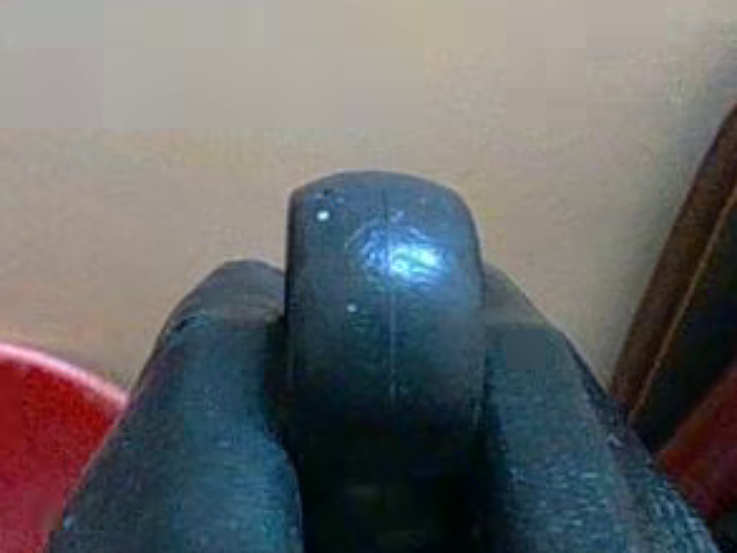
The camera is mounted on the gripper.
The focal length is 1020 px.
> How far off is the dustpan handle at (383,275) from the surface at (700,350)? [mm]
556
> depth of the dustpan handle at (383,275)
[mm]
68
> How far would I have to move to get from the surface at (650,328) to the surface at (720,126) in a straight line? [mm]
118
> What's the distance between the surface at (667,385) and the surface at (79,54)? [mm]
379
